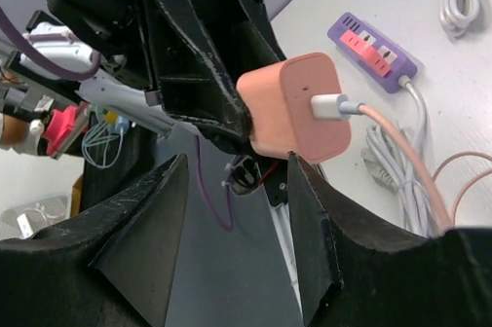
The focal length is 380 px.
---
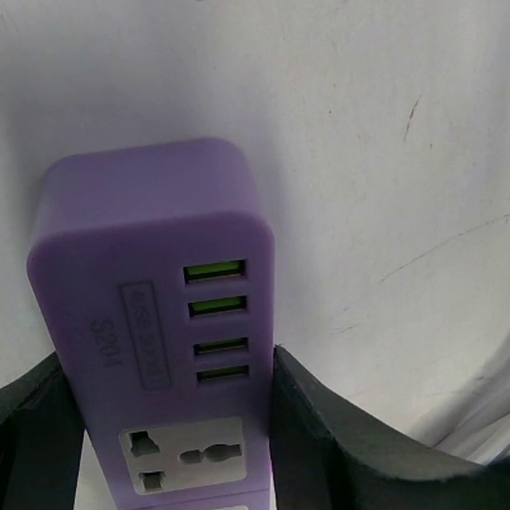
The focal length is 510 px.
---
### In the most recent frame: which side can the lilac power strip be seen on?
left

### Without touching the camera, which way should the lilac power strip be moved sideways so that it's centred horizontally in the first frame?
left

